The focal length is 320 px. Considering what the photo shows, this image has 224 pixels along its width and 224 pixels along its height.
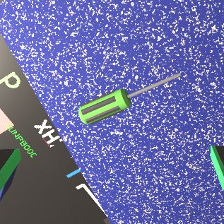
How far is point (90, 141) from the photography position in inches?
13.64

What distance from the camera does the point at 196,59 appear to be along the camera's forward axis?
0.979ft

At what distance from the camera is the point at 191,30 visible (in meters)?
0.288

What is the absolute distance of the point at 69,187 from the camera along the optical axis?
14.74 inches

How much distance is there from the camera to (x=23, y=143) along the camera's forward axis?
1.171ft

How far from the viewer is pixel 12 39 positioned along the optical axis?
31.1 centimetres

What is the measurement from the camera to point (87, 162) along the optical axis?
35.7 centimetres

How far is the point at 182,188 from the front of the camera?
1.176 ft
